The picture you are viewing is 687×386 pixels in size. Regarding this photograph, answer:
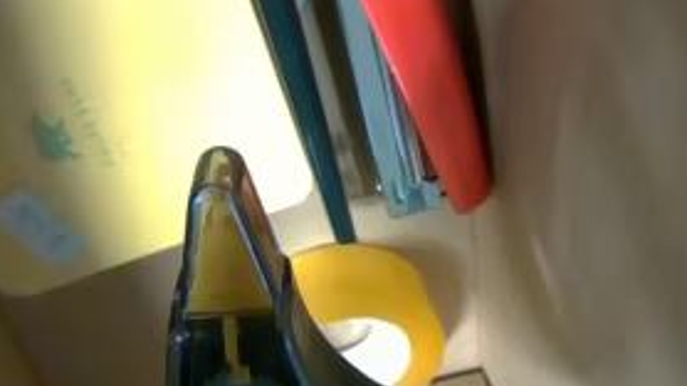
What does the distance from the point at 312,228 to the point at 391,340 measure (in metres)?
0.041

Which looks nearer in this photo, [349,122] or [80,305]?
[349,122]

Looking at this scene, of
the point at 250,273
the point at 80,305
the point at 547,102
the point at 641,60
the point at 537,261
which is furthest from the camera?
the point at 80,305

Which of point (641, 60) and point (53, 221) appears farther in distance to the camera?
point (53, 221)

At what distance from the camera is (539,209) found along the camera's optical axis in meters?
0.166

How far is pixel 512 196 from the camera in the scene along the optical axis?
181 mm

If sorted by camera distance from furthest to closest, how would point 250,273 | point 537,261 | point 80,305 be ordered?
point 80,305 → point 537,261 → point 250,273

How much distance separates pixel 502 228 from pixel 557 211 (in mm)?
36

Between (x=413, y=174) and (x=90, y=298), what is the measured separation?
9.1cm

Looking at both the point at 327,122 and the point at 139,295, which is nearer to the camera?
the point at 327,122

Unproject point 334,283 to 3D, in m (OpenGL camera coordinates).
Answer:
(-0.002, -0.024, -0.210)

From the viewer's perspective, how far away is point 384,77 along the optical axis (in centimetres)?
17.3

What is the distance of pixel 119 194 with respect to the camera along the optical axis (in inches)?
7.08

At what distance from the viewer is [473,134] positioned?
0.181 meters

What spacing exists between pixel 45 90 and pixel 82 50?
1.2 cm

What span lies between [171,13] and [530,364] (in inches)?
4.76

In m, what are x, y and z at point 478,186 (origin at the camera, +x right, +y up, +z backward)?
(0.031, 0.001, -0.186)

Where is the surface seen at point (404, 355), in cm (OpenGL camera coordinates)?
(1.7, -4.5, -22.4)

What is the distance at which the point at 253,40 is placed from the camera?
16.5cm

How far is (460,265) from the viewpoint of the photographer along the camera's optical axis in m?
0.228

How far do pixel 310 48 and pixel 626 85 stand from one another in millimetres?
72

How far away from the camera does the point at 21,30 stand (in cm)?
15.3

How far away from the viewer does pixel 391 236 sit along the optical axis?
21.6cm
